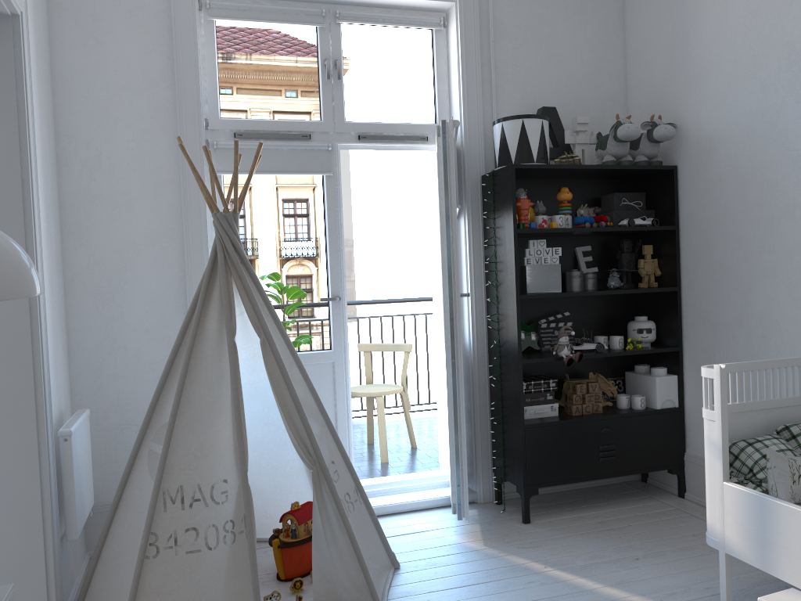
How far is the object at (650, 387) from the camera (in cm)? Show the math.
Edge pixels: (625, 386), (677, 386)
True size: about 27.1 cm
Apparent size = 677 - 625 = 52 px
Focal length: about 690 px
Depth = focal length * true size / apparent size = 690 * 27.1 / 52 = 359.6 cm
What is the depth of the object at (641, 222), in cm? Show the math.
Edge pixels: (619, 222), (659, 221)
True size: about 19.9 cm
Apparent size = sqrt((659 - 619)^2 + (222 - 221)^2) = 40 px
Depth = focal length * true size / apparent size = 690 * 19.9 / 40 = 343.3 cm
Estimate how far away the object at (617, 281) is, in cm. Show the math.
Edge pixels: (582, 280), (641, 277)
True size: about 29.9 cm
Apparent size = sqrt((641 - 582)^2 + (280 - 277)^2) = 59 px
Depth = focal length * true size / apparent size = 690 * 29.9 / 59 = 349.7 cm
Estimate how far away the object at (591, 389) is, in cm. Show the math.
Edge pixels: (562, 390), (617, 391)
True size: about 28.3 cm
Apparent size = sqrt((617 - 562)^2 + (391 - 390)^2) = 55 px
Depth = focal length * true size / apparent size = 690 * 28.3 / 55 = 355.0 cm
